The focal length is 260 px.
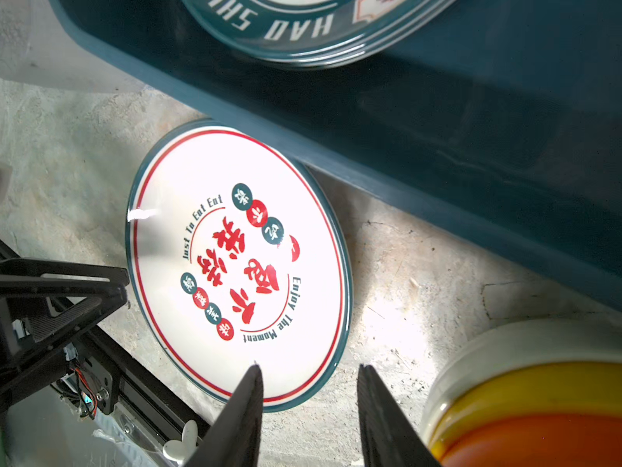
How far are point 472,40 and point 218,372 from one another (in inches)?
10.61

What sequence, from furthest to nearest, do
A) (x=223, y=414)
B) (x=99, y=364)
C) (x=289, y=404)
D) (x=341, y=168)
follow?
(x=99, y=364) → (x=289, y=404) → (x=341, y=168) → (x=223, y=414)

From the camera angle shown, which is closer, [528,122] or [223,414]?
[223,414]

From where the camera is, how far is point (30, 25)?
0.134m

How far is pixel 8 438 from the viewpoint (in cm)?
51.8

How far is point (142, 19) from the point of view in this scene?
163mm

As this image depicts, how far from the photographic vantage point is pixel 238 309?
0.209 meters

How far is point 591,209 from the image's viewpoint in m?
0.115

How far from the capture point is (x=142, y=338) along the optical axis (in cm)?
28.2

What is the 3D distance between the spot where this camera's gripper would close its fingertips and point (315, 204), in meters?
0.087

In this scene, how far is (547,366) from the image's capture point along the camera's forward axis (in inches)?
3.23

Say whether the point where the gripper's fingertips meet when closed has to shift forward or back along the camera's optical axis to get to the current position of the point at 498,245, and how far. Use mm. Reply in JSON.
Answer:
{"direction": "back", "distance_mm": 21}

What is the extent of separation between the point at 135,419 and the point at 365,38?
1.373 feet

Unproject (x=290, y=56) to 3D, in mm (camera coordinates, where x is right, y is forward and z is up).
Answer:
(-9, 116, 74)

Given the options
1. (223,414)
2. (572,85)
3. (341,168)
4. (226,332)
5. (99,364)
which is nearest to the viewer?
(223,414)

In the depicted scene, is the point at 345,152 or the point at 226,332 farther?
the point at 226,332

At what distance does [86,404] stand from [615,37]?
518 mm

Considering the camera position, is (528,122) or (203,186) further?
(203,186)

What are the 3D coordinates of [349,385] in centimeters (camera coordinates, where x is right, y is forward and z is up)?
(2.7, 18.8, -10.1)

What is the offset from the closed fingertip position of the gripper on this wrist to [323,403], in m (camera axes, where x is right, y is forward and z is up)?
(0.011, 0.105, -0.071)

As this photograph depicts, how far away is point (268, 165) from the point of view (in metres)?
0.163

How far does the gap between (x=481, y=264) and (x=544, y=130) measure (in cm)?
6.4

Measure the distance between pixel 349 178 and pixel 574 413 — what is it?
8.2 centimetres

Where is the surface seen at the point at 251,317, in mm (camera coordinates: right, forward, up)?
(-46, 204, -61)

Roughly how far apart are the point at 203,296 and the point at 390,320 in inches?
5.95

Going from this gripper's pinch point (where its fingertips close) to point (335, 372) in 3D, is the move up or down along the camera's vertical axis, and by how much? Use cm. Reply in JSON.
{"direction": "down", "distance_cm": 4.4}

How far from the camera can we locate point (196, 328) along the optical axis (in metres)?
0.231
